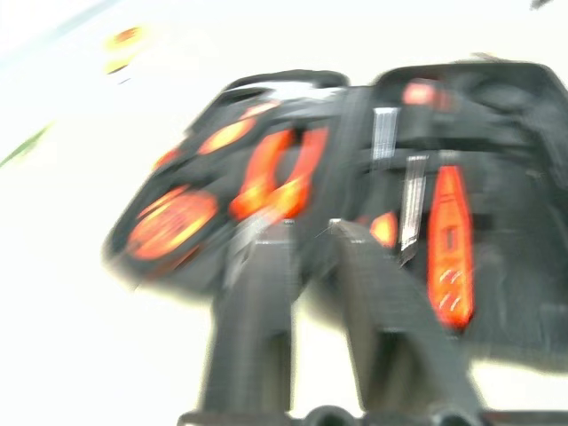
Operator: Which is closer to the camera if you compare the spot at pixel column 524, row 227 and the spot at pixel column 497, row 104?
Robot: the spot at pixel column 524, row 227
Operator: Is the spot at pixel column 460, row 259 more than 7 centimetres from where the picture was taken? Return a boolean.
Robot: true
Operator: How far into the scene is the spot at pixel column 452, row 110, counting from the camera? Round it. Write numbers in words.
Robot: twenty-six centimetres
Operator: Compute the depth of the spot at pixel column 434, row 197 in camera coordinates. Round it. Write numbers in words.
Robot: twenty-one centimetres
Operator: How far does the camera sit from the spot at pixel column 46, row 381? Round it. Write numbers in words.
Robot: nineteen centimetres
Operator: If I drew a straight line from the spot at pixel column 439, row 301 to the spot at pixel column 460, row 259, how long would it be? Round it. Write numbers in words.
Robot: three centimetres
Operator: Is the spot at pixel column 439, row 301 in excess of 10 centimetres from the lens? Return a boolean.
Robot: true
